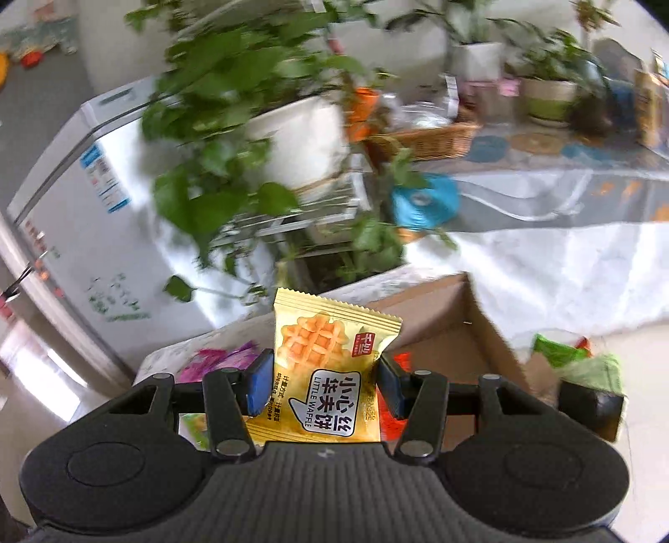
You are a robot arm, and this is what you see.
Question: Point <502, 271> is how far from the camera?
[a] 272 cm
[b] 154 cm
[c] 49 cm
[d] 87 cm
Answer: [c]

Question: Which is the closer of the two, point <71, 198> or point <170, 137>?
[a] point <170, 137>
[b] point <71, 198>
Answer: [a]

Question: Work out whether point <532, 151> or point <297, 280> is the more distant one.
[a] point <532, 151>
[b] point <297, 280>
Answer: [b]

Question: From where this photo was taken, how far away is point <319, 140>?
[a] 19 cm
[b] 9 cm
[c] 40 cm
[d] 82 cm
Answer: [c]

Question: What's the depth of point <241, 61> in this frame?
[a] 12 cm
[b] 18 cm
[c] 43 cm
[d] 28 cm
Answer: [d]

Question: What is the direct line distance between point <532, 151> and point <502, 271>?
[a] 42 cm
[b] 22 cm
Answer: [b]

